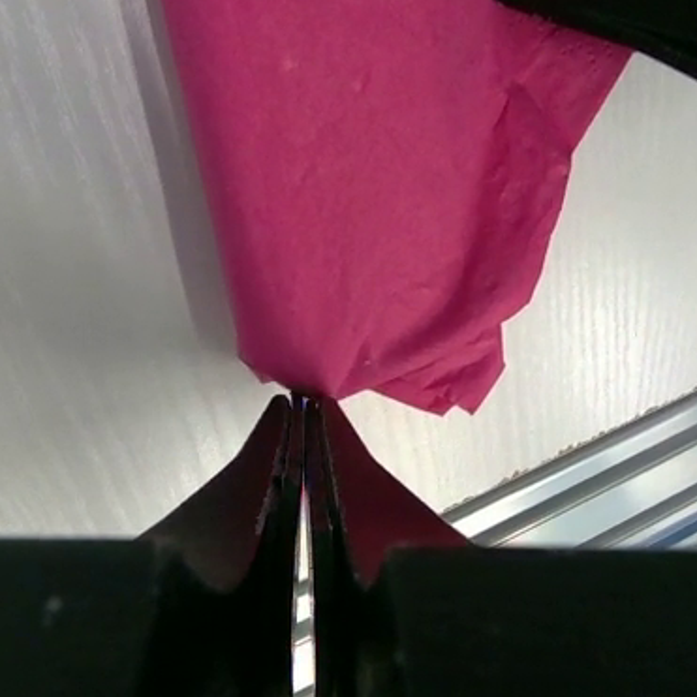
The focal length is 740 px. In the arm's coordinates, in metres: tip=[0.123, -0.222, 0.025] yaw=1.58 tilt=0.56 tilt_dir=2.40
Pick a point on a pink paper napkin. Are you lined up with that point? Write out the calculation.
Pink paper napkin: at (387, 123)
Spot straight below the gripper: (274, 378)
Gap right in the picture ≈ 0.017 m
Gap up in the picture ≈ 0.058 m
Picture right, in the arm's axes = (cos(yaw), sin(yaw)) = (cos(1.58), sin(1.58)) = (-0.009, 1.000)
Picture up, in the arm's axes = (-sin(yaw), cos(yaw)) = (-1.000, -0.009)
Move = gap right × picture right + gap up × picture up = 0.017 × (-0.009, 1.000) + 0.058 × (-1.000, -0.009) = (-0.058, 0.016) m
New position = tip + move = (0.123, -0.222) + (-0.058, 0.016) = (0.065, -0.206) m
Length of the move = √((-0.058)² + 0.016²) = 0.060 m
Lined up (within 0.02 m)? 0.060 ≥ 0.02, so no
